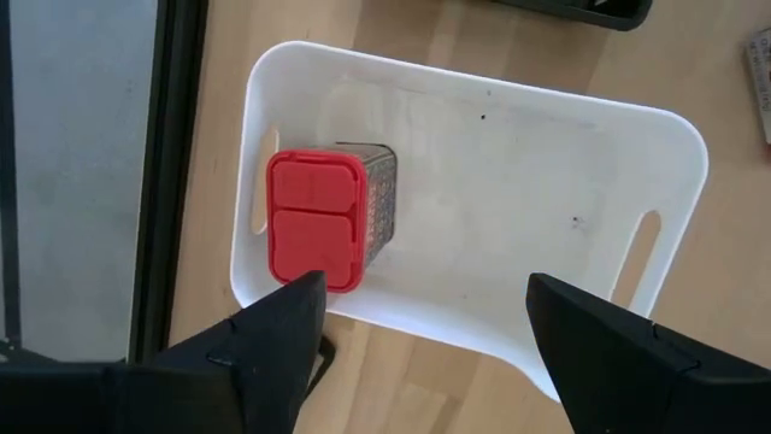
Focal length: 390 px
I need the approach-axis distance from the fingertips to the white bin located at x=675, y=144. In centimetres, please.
around 6.5 cm

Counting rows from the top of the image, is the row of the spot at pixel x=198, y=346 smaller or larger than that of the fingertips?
larger

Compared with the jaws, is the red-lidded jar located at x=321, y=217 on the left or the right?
left

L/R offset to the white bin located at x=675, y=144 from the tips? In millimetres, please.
right by 108 mm

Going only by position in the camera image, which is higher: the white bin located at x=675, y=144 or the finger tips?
the white bin located at x=675, y=144

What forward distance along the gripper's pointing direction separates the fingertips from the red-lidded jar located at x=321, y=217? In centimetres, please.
around 7.2 cm

